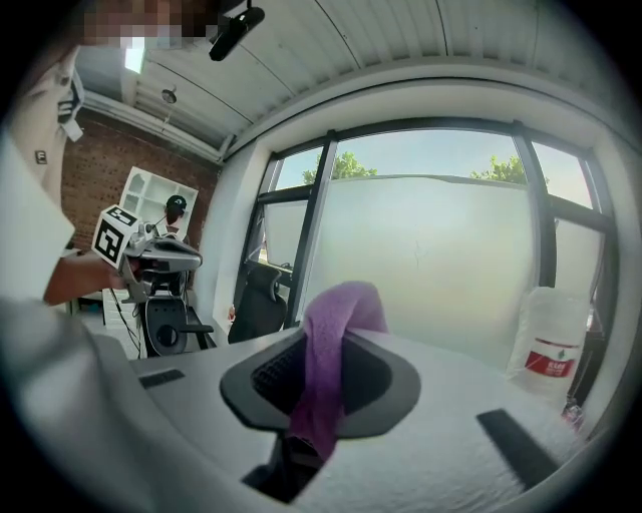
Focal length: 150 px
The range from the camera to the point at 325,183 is 1317 mm.
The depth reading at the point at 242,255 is 1711 mm.
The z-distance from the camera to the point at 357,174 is 1222 mm.
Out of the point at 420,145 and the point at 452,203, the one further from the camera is the point at 420,145.
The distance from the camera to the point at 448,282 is 769 mm.
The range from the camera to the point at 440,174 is 870 mm.
